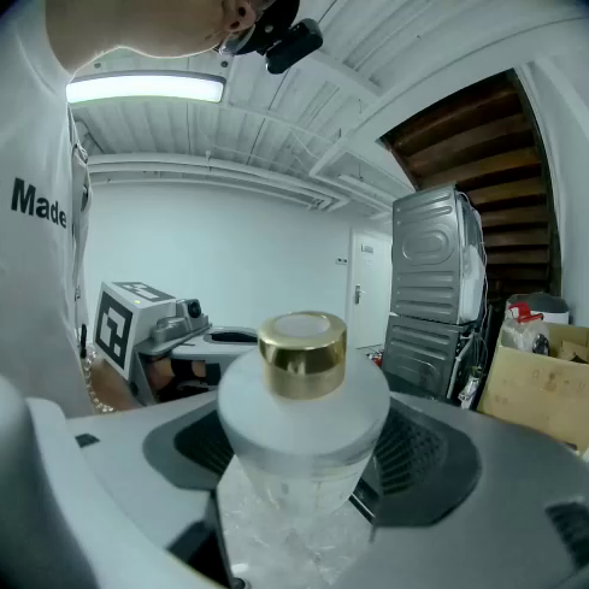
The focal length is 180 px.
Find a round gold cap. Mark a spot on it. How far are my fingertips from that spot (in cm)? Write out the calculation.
Where the fingertips would meet: pixel (295, 391), depth ≈ 10.7 cm
Round gold cap: pixel (301, 347), depth ≈ 5.2 cm
Forward = object depth - fingertip depth = 5.2 - 10.7 = -5.5 cm
Right of the fingertips ≈ 0.5 cm
Down from the fingertips ≈ -4.1 cm
Distance = sqrt(forward^2 + right^2 + down^2) = sqrt((-5.5)^2 + 0.5^2 + (-4.1)^2) = 6.9 cm
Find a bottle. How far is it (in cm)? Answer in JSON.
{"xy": [304, 407], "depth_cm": 5.6}
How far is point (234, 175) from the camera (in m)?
1.665
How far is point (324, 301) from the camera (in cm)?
273.4
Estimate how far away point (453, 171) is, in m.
1.161
